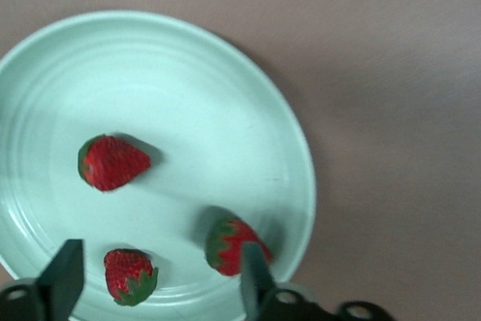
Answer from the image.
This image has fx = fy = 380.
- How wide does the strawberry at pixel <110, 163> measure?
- 3.3 centimetres.
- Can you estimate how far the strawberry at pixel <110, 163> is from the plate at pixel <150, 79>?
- 5.1 centimetres.
